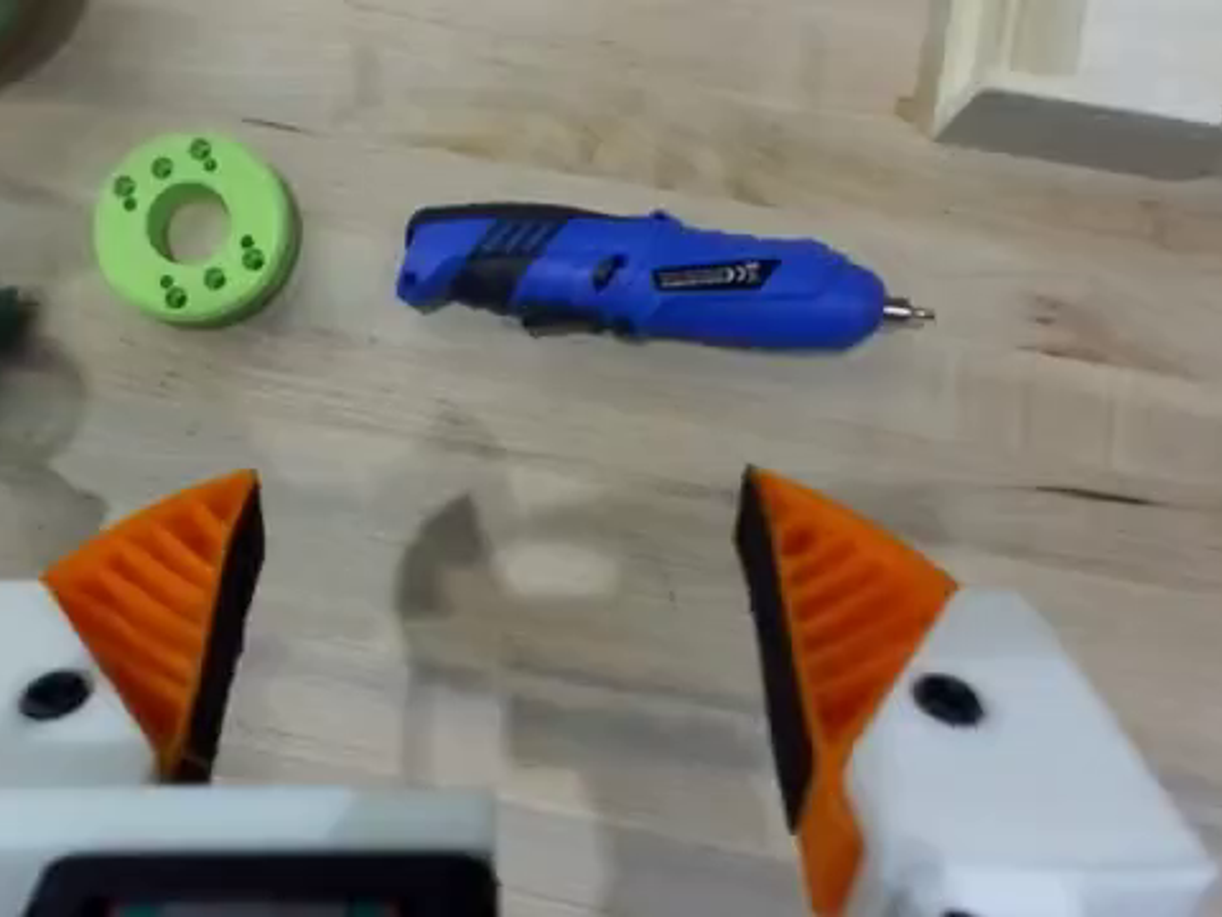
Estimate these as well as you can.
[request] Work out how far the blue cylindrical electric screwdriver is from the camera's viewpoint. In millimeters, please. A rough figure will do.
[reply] 381
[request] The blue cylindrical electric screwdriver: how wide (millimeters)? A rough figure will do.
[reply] 51
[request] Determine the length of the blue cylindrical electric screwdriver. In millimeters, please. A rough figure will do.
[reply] 202
